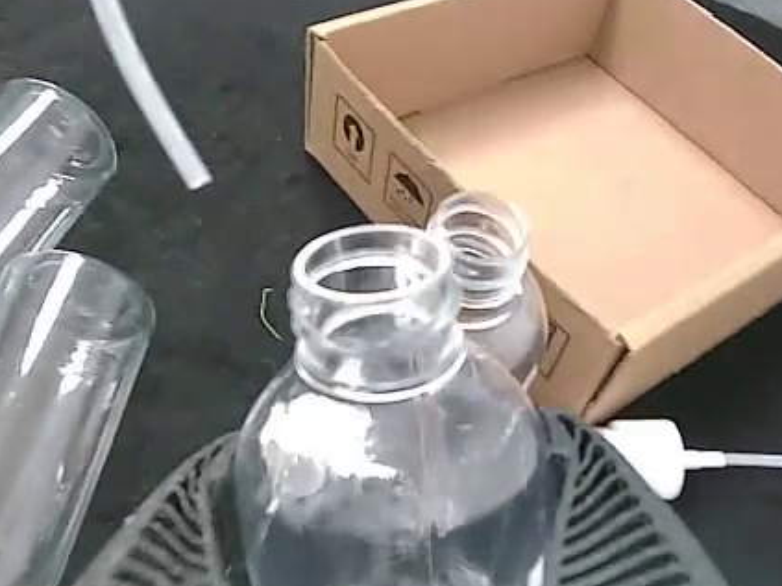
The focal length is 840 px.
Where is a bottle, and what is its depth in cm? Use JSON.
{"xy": [394, 488], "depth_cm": 10.1}
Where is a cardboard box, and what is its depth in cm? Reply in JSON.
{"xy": [690, 183], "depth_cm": 33.3}
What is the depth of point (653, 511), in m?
0.10
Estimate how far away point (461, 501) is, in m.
0.10
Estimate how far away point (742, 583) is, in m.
0.24
